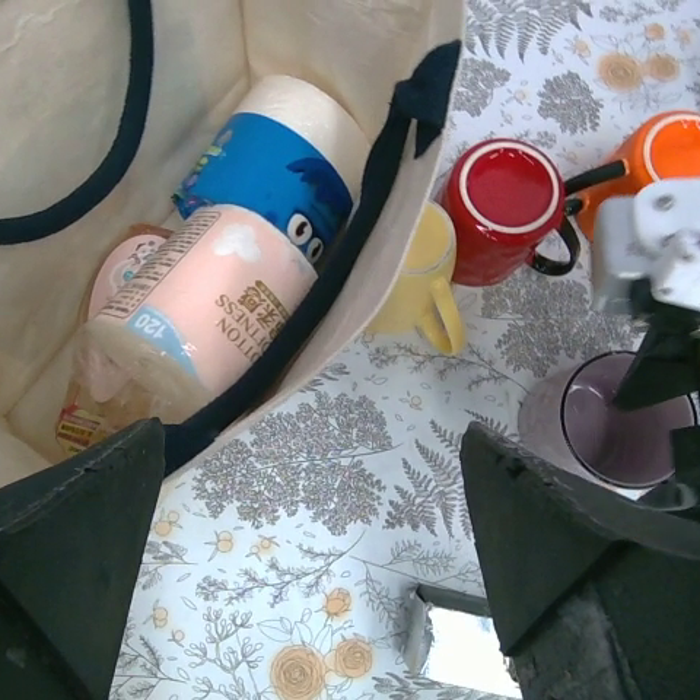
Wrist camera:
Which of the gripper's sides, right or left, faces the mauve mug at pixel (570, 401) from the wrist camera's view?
Right
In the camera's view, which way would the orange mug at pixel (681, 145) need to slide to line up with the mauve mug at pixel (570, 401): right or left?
Left
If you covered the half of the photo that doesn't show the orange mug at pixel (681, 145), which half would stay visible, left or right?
Right
